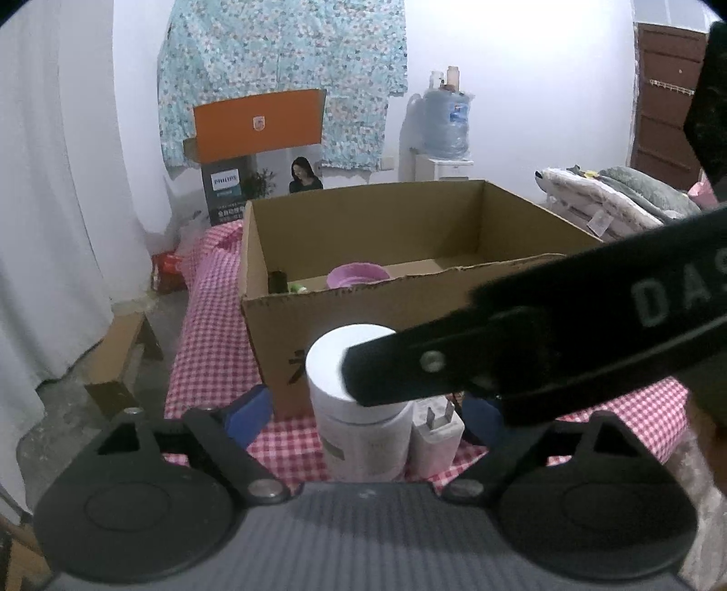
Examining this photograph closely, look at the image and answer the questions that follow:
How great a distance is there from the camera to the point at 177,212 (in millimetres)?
1656

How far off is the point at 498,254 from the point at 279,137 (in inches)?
37.78

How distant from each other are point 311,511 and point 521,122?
247.4 centimetres

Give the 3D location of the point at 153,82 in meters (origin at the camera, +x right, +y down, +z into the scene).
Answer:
(-1.118, -1.187, 1.196)

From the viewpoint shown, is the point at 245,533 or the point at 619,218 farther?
the point at 619,218

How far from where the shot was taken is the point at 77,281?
92.3 cm

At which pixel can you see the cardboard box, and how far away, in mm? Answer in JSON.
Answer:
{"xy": [281, 336], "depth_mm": 210}

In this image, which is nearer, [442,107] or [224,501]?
[224,501]

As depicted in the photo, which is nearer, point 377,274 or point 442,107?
point 377,274

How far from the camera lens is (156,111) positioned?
1.295 metres

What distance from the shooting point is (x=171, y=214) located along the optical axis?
1584 millimetres

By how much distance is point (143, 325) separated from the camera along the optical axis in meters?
0.871

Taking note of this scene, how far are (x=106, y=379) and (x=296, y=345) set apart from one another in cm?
76.7

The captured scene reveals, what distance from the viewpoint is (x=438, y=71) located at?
59.08 inches

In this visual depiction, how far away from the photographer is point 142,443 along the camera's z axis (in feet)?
0.230

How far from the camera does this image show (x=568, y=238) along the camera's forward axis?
0.987 feet

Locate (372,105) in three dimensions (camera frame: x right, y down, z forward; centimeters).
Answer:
(2.4, -114.8, 165.3)

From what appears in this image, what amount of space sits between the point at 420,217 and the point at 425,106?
165.8 cm

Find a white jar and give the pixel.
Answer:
[358,408]

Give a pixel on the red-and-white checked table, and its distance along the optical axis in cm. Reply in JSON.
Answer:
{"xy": [209, 327], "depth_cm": 34.5}
